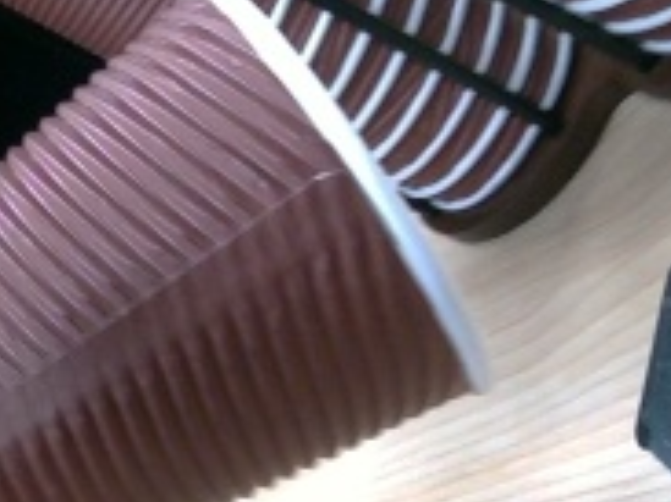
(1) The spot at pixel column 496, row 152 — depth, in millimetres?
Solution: About 291 mm from the camera.
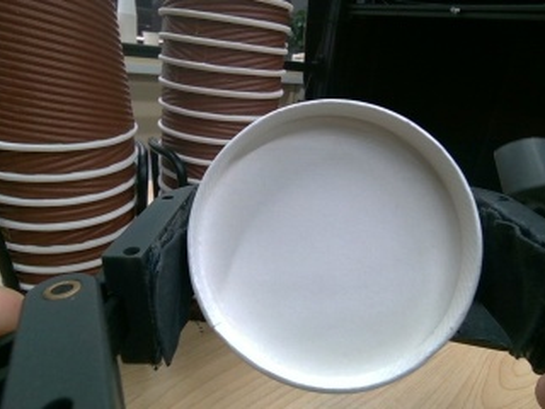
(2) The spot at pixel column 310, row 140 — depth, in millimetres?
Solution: About 91 mm from the camera.
